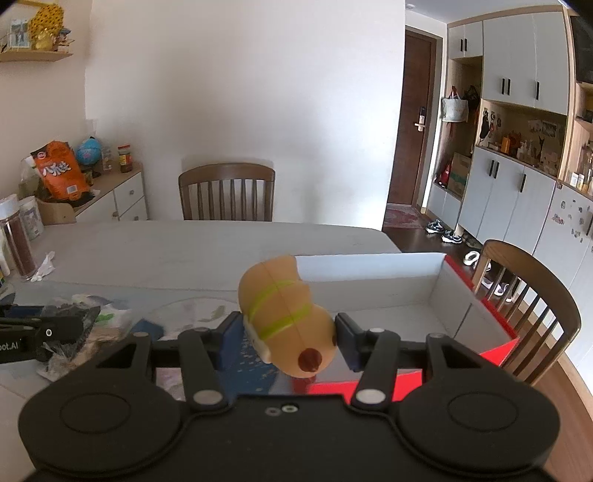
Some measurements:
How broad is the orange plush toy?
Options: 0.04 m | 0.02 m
0.04 m
